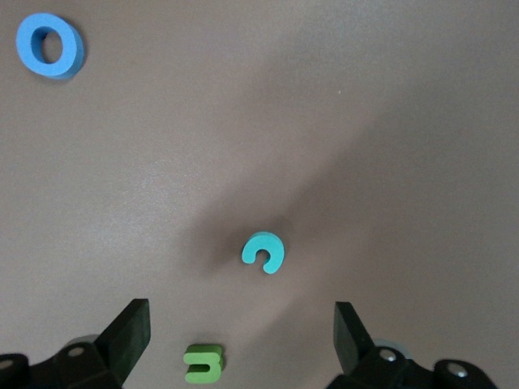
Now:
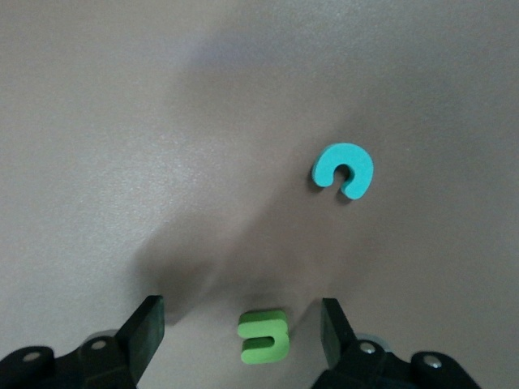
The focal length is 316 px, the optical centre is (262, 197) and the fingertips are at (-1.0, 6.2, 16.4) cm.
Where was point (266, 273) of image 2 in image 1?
[207, 318]
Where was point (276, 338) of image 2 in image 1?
[211, 366]
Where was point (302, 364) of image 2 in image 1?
[232, 386]
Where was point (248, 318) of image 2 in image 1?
[192, 349]
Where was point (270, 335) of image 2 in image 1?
[207, 364]
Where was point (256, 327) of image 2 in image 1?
[197, 356]
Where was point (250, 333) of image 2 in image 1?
[193, 360]
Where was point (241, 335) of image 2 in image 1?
[186, 361]
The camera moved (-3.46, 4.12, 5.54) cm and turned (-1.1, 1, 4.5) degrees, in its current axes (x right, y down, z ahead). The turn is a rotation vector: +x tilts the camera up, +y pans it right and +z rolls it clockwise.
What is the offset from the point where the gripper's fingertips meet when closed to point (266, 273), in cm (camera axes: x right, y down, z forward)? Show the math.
Match in image 1: (207, 318)
Lens distortion: small
With the camera's turn undone = (207, 318) rotated by (1.1, -1, -4.5) degrees = (211, 316)
Disparity in x = 211 - 266 = -55 px
Pixels from centre = 211 - 262 = -51 px
Depth = (focal length × move right - pixels from centre × move ahead) / disparity = (316 × (-3.46) - (-51) × 5.54) / (-55) = (-1093.36 - (-282.54)) / (-55) = -810.82 / (-55) = 14.7 cm
Right of the camera = (x - centre x) × depth / focal length = (266 - 262) × 14.7 / 316 = 0.2 cm
Down from the camera = (y - centre y) × depth / focal length = (273 - 197) × 14.7 / 316 = 3.5 cm
From the fingertips = (right, down, depth) - fingertips = (0.2, 3.5, 14.7) - (-1.0, 6.2, 16.4) = (1.2, -2.7, -1.7) cm
Between the fingers? no
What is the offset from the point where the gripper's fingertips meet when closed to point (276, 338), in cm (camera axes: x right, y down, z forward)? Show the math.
Match in image 1: (211, 366)
Lens distortion: small
With the camera's turn undone = (211, 366) rotated by (1.1, -1, -4.5) degrees = (219, 362)
Disparity in x = 219 - 276 = -57 px
Pixels from centre = 219 - 262 = -43 px
Depth = (focal length × move right - pixels from centre × move ahead) / disparity = (316 × (-3.46) - (-43) × 5.54) / (-57) = (-1093.36 - (-238.22)) / (-57) = -855.14 / (-57) = 15.0 cm
Right of the camera = (x - centre x) × depth / focal length = (276 - 262) × 15.0 / 316 = 0.7 cm
Down from the camera = (y - centre y) × depth / focal length = (338 - 197) × 15.0 / 316 = 6.7 cm
From the fingertips = (right, down, depth) - fingertips = (0.7, 6.7, 15.0) - (-1.0, 6.2, 16.4) = (1.7, 0.5, -1.4) cm
Between the fingers? yes
